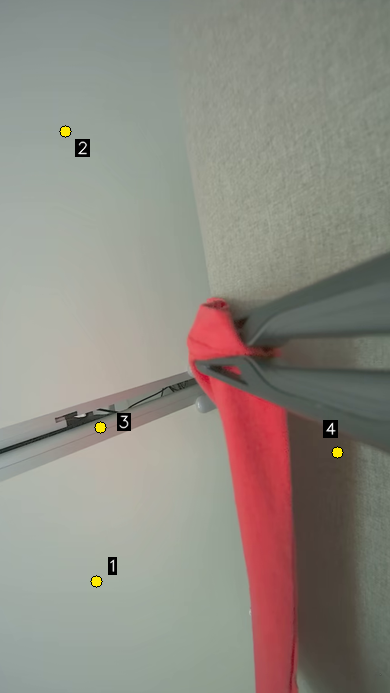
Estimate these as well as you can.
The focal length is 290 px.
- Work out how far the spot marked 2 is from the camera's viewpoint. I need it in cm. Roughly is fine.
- 45 cm
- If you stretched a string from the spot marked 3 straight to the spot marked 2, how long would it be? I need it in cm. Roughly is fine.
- 50 cm
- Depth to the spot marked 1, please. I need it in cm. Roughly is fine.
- 48 cm
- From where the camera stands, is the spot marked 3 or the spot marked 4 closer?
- The spot marked 4
